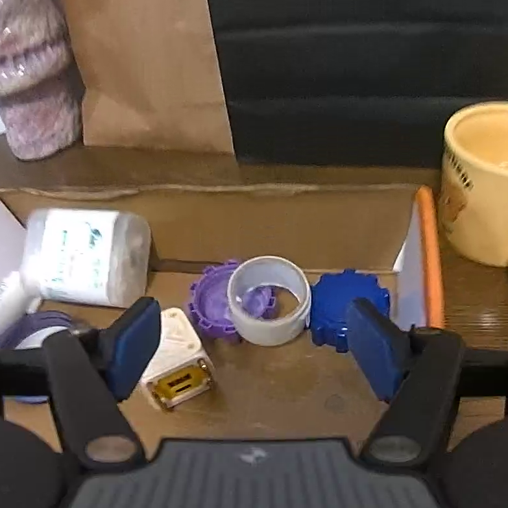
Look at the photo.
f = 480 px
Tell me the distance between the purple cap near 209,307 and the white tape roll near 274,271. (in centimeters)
Around 4.7 centimeters
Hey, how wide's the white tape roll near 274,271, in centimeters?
Around 4.5 centimeters
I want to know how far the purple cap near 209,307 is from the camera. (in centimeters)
Around 28.6 centimeters
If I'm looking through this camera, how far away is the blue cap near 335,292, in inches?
Around 11.1 inches
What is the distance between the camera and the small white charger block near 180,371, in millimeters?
Around 242 millimeters
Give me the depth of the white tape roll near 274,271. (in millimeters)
Around 273 millimeters
